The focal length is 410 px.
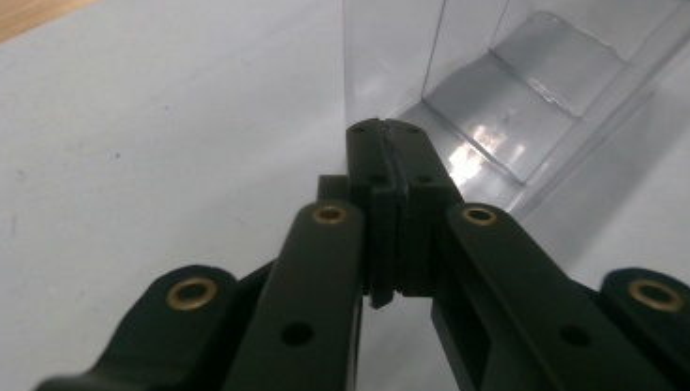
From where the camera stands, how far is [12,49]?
178 mm

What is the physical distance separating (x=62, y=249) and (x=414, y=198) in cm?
12.0

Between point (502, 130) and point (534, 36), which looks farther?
point (534, 36)

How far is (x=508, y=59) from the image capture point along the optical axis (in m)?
0.17

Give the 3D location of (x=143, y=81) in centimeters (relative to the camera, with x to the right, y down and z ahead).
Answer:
(-8.3, -4.7, 17.0)

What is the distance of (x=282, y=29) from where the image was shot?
184 mm

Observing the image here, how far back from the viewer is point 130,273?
0.13 meters

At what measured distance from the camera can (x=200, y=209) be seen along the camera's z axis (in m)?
0.14

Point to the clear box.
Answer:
[482,72]

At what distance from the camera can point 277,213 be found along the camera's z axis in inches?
5.57

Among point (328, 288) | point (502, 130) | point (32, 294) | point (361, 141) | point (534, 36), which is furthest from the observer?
point (534, 36)

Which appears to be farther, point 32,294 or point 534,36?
point 534,36

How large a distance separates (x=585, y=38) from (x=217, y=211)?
172 millimetres

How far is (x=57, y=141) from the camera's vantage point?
0.16 meters

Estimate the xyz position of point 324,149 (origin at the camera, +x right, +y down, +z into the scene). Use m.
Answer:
(-0.008, -0.017, 0.154)

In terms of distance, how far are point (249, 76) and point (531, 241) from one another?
0.14 m

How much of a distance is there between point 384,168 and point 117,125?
0.390 ft

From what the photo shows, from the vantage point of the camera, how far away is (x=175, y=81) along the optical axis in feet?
0.56
